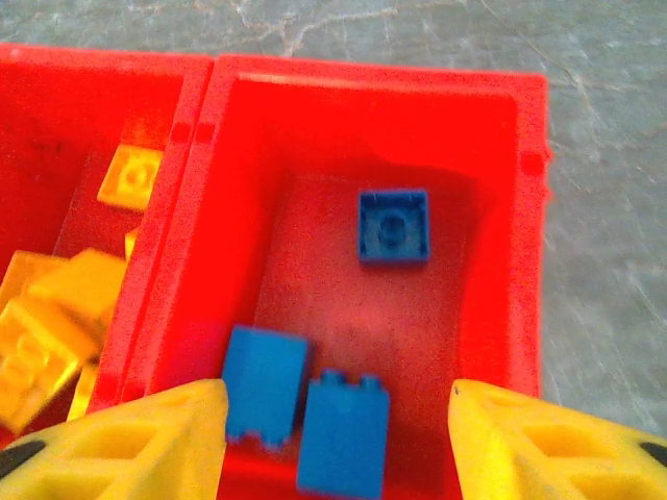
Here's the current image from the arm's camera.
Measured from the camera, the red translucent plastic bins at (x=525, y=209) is 12.5cm away.
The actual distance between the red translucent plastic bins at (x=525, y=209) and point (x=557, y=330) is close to 9.0cm.
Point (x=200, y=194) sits 13.7cm from the camera.
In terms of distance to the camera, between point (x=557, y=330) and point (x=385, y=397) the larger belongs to point (x=557, y=330).
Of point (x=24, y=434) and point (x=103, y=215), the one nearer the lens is point (x=24, y=434).
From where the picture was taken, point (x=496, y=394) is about 8.2cm away.
